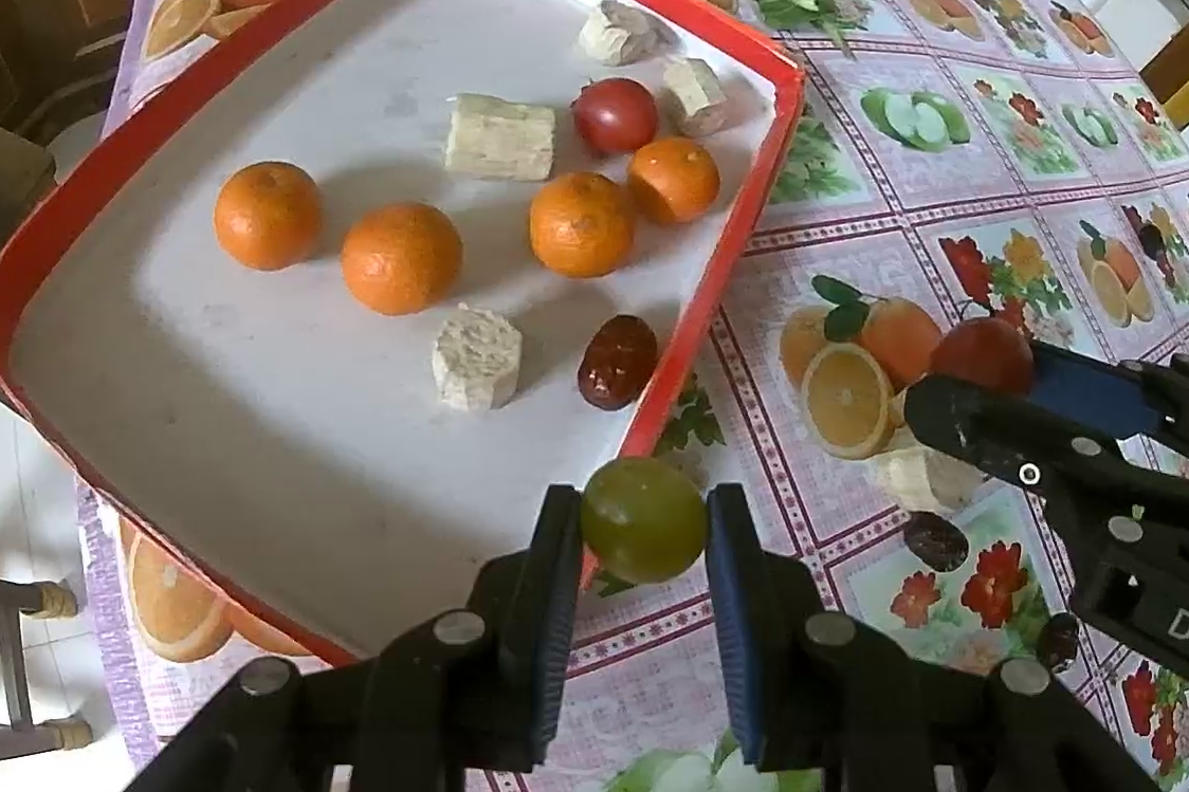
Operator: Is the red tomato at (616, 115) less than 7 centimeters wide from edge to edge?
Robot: yes
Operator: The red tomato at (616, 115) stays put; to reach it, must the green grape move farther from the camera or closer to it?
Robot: farther
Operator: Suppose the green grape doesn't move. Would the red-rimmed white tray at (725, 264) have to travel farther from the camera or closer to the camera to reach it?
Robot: closer
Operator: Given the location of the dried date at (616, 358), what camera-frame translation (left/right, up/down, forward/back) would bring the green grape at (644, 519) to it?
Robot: left by 0.8 centimeters, up by 2.4 centimeters, forward by 8.7 centimeters
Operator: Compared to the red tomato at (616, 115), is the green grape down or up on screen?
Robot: down
